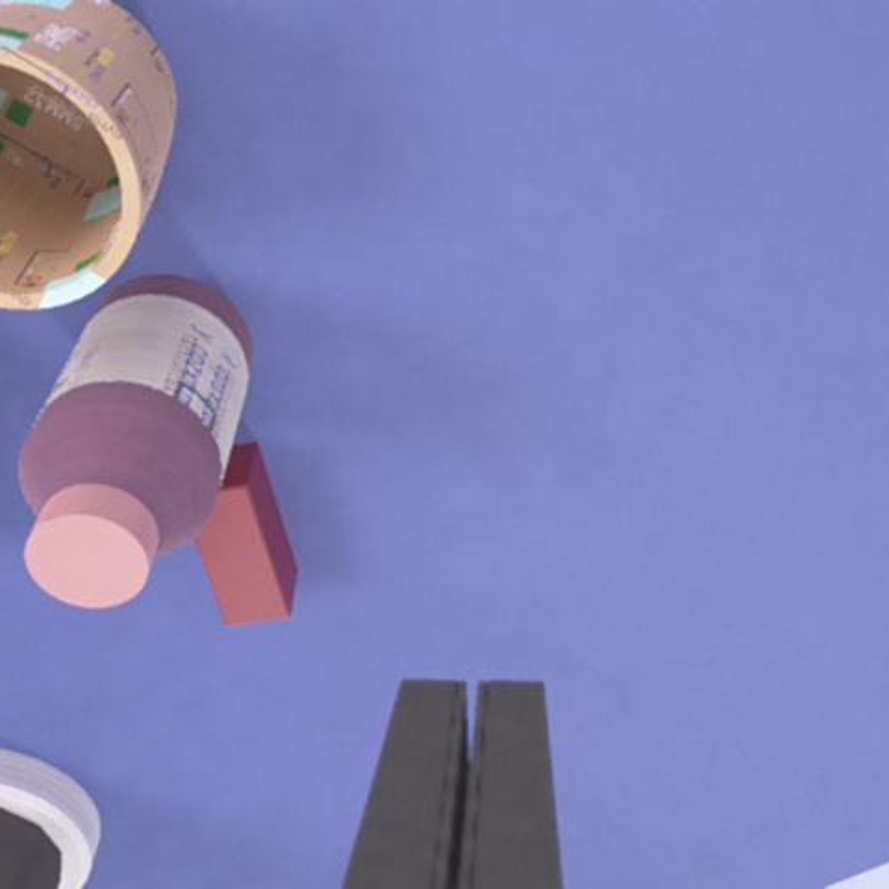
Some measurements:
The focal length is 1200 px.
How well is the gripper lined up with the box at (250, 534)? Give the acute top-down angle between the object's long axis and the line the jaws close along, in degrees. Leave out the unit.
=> 83
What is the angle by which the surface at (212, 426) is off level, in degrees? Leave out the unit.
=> 90
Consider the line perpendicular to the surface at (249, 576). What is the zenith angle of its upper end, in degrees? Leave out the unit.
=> 0
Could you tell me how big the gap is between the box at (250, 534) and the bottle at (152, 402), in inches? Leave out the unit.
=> 0.5
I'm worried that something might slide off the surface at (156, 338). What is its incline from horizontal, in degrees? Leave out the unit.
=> 90
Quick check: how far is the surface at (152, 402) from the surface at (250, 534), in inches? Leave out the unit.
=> 3.7
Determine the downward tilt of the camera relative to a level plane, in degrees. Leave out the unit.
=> 57
